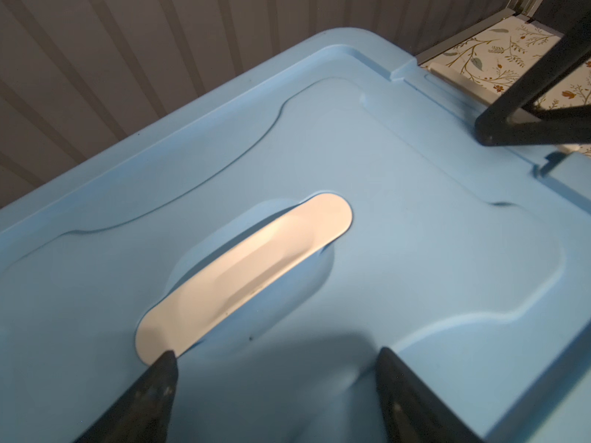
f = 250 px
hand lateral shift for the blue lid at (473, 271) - Right 85 millimeters.
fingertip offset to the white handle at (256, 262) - Left 7 millimeters, then up 20 millimeters, then forward 35 millimeters.
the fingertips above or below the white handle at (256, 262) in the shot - Below.
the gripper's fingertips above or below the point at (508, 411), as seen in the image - Above.
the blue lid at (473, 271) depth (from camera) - 106 millimeters.
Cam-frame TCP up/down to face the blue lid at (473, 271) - Up.
